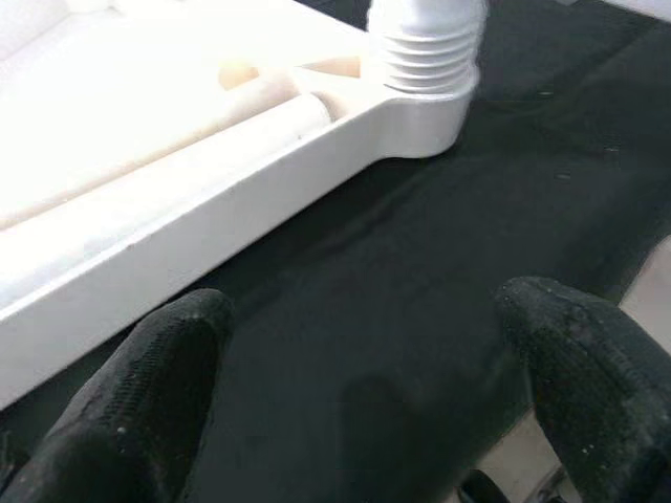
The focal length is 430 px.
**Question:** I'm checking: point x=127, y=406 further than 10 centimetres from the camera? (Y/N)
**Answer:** N

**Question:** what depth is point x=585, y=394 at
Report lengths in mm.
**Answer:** About 68 millimetres.

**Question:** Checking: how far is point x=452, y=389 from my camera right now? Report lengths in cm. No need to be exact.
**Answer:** Approximately 15 centimetres.

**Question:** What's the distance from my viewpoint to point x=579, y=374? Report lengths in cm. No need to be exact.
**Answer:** The camera is 7 centimetres from point x=579, y=374.

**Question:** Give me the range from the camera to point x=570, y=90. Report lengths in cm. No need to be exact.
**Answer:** That's 25 centimetres.

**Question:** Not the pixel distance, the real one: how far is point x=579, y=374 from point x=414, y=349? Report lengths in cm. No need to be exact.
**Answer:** I'd say 9 centimetres.

